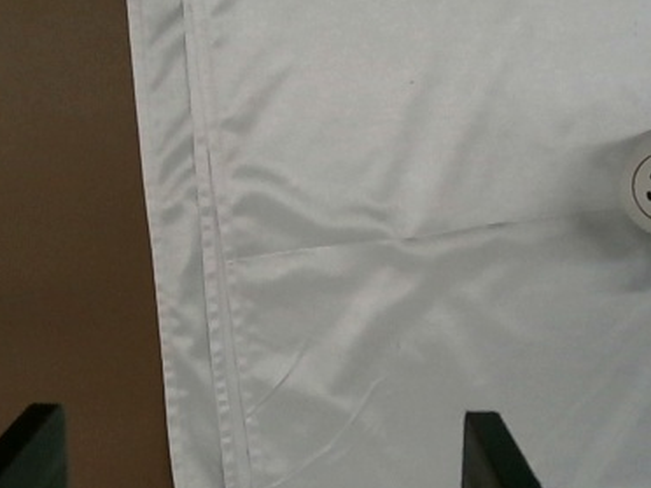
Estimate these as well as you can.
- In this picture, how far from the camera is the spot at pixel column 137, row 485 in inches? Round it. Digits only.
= 23
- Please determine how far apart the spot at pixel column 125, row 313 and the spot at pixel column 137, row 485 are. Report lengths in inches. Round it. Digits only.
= 6
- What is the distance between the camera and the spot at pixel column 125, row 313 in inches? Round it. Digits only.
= 22
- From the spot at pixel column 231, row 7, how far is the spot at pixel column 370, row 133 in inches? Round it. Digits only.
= 6
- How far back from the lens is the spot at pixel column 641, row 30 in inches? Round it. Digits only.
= 20
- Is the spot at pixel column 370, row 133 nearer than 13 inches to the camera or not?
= No.
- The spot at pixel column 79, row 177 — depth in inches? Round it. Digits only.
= 21
